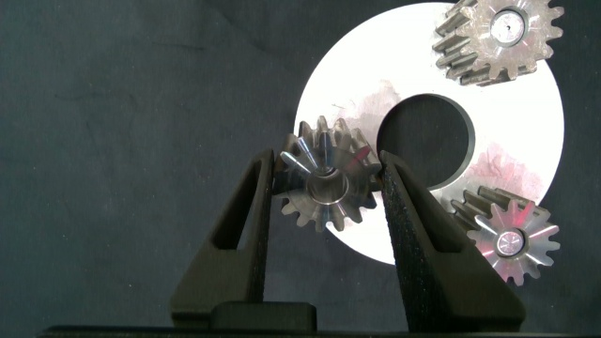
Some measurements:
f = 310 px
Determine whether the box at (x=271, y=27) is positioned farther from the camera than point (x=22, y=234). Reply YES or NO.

no box in view

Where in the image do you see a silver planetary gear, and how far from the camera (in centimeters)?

(x=324, y=192), 12 centimetres

